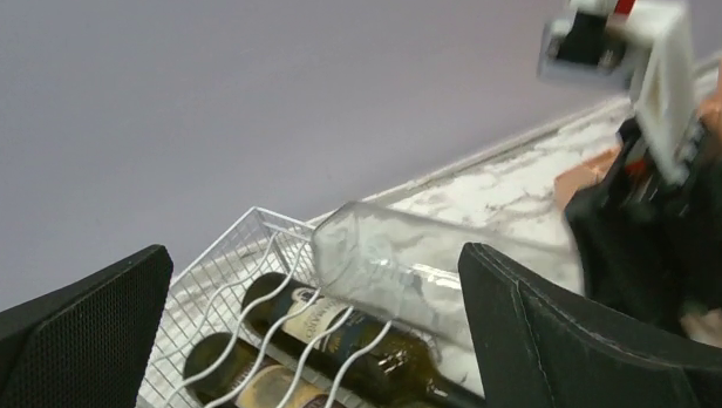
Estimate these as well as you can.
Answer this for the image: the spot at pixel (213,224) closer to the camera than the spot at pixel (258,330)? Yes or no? No.
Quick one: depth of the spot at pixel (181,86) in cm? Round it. 58 cm.
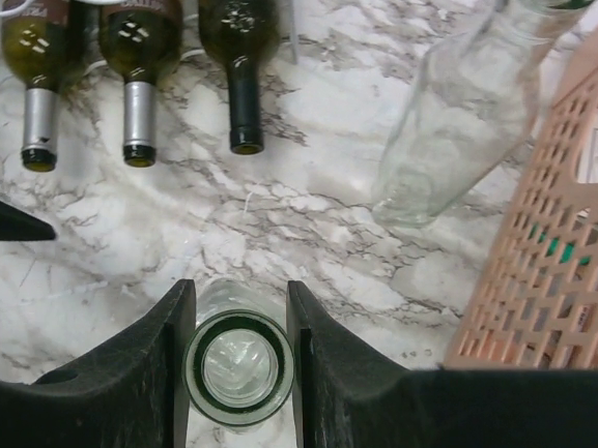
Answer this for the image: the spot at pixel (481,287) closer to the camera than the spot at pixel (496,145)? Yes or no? No.
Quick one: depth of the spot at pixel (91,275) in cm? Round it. 39 cm.
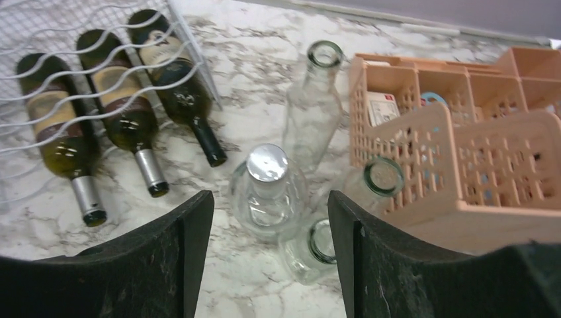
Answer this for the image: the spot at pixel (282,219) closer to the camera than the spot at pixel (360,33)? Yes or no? Yes.
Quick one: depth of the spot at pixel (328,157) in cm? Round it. 48 cm.
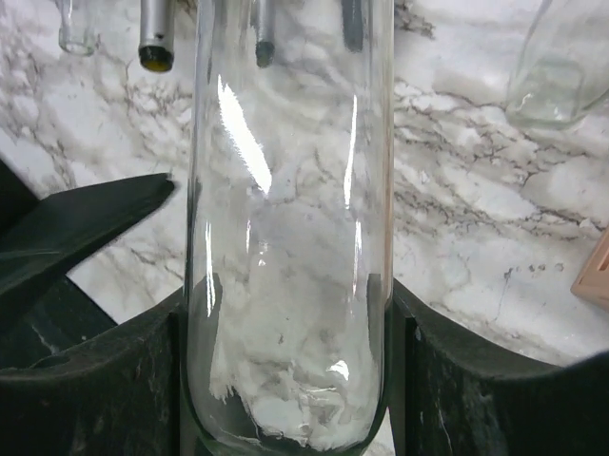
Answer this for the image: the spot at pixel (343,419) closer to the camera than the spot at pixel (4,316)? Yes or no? Yes.
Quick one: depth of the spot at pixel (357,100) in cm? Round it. 11 cm.
